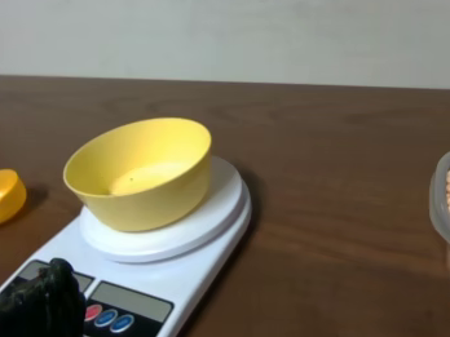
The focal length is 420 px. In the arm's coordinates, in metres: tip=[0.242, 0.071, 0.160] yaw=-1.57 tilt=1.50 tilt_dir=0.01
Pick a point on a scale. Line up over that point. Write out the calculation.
Scale: pixel (145, 273)
Where the gripper would land: below the picture
Gap right in the picture ≈ -0.117 m
Gap up in the picture ≈ 0.160 m
Picture right, in the arm's axes = (cos(yaw), sin(yaw)) = (cos(-1.57), sin(-1.57)) = (0.001, -1.000)
Picture up, in the arm's axes = (-sin(yaw), cos(yaw)) = (1.000, 0.001)
Move = gap right × picture right + gap up × picture up = -0.117 × (0.001, -1.000) + 0.160 × (1.000, 0.001) = (0.160, 0.117) m
Goal = tip + move = (0.242, 0.071) + (0.160, 0.117) = (0.402, 0.188) m
Distance to move = √(0.160² + 0.117²) = 0.198 m
Lined up to begin with (within 0.02 m)? 0.198 ≥ 0.02, so no
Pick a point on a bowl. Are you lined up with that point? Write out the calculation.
Bowl: pixel (136, 173)
Where the gripper would land: below the picture
Gap right in the picture ≈ -0.145 m
Gap up in the picture ≈ 0.256 m
Picture right, in the arm's axes = (cos(yaw), sin(yaw)) = (cos(-1.57), sin(-1.57)) = (0.001, -1.000)
Picture up, in the arm's axes = (-sin(yaw), cos(yaw)) = (1.000, 0.001)
Move = gap right × picture right + gap up × picture up = -0.145 × (0.001, -1.000) + 0.256 × (1.000, 0.001) = (0.256, 0.145) m
Goal = tip + move = (0.242, 0.071) + (0.256, 0.145) = (0.498, 0.216) m
Distance to move = √(0.256² + 0.145²) = 0.294 m
Lined up (within 0.02 m)? 0.294 ≥ 0.02, so no
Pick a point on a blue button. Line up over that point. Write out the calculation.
Blue button: pixel (124, 320)
Where the gripper would land: below the picture
Gap right in the picture ≈ -0.120 m
Gap up in the picture ≈ 0.121 m
Picture right, in the arm's axes = (cos(yaw), sin(yaw)) = (cos(-1.57), sin(-1.57)) = (0.001, -1.000)
Picture up, in the arm's axes = (-sin(yaw), cos(yaw)) = (1.000, 0.001)
Move = gap right × picture right + gap up × picture up = -0.120 × (0.001, -1.000) + 0.121 × (1.000, 0.001) = (0.121, 0.120) m
Goal = tip + move = (0.242, 0.071) + (0.121, 0.120) = (0.363, 0.191) m
Distance to move = √(0.121² + 0.120²) = 0.170 m
Lined up to begin with (within 0.02 m)? 0.170 ≥ 0.02, so no
